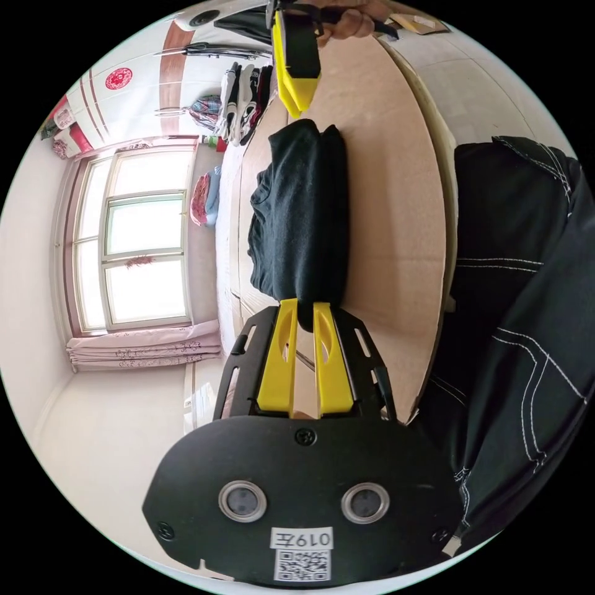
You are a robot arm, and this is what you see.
> I'd like to know which is nearer the camera: the spot at [444, 287] or the spot at [155, 249].
Weighing the spot at [444, 287] against the spot at [155, 249] for camera distance, the nearer is the spot at [444, 287].
> I'd like to know which is nearer the camera: the spot at [408, 395] or the spot at [226, 207].
Weighing the spot at [408, 395] against the spot at [226, 207] for camera distance, the nearer is the spot at [408, 395].
> I'd like to know which is nearer the camera: the spot at [175, 294] or the spot at [425, 286].
Weighing the spot at [175, 294] against the spot at [425, 286] for camera distance, the nearer is the spot at [425, 286].
